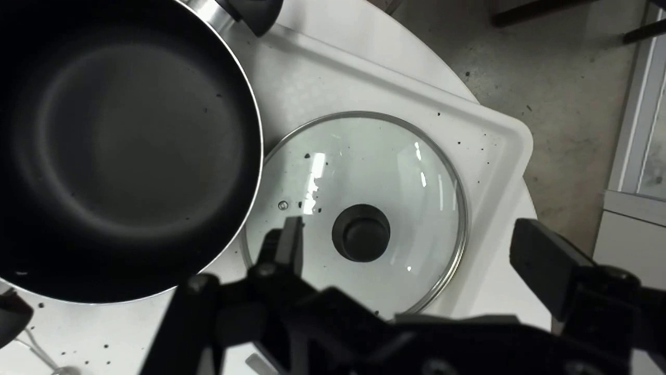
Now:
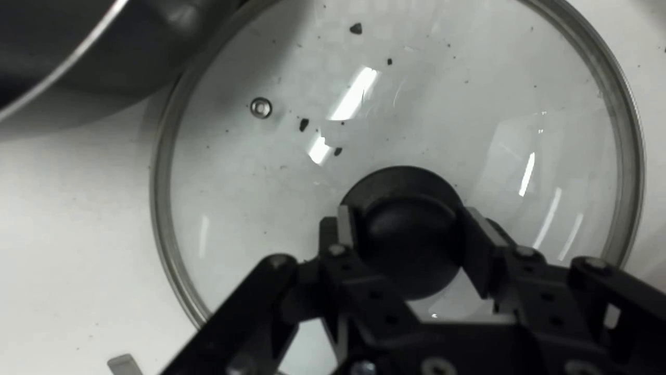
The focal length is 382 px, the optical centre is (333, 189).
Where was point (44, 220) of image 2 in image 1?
hidden
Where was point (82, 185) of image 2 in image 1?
hidden
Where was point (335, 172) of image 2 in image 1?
[323, 219]
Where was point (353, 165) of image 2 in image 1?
[330, 213]
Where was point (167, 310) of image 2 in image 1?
hidden
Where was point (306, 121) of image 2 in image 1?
[300, 202]
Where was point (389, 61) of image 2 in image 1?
[326, 163]
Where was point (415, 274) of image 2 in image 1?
[371, 250]
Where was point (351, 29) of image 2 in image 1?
[305, 157]
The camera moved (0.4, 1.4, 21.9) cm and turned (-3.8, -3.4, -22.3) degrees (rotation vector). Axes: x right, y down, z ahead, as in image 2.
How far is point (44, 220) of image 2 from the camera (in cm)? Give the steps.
Match in image 1: hidden, so can't triangulate
Depth ~ 22.0 cm
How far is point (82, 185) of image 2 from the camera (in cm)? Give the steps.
Match in image 1: hidden, so can't triangulate
Depth ~ 21.4 cm
